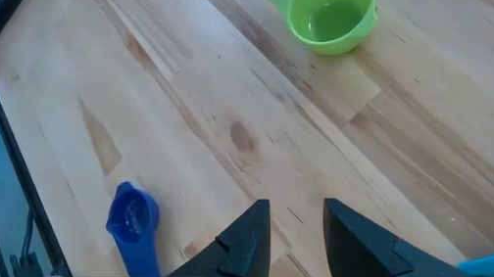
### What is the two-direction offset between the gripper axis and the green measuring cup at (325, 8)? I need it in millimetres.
In the end effector's frame, pointing the fingers straight at the green measuring cup at (325, 8) calls for a shift of 36 mm right and 80 mm up.

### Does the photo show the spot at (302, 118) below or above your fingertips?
The spot at (302, 118) appears above the fingertips in the photo.

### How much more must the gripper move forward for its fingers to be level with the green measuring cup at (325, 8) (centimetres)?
The green measuring cup at (325, 8) is 19.5 cm ahead.

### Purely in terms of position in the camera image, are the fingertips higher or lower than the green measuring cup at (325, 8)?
The fingertips are lower in the camera image.

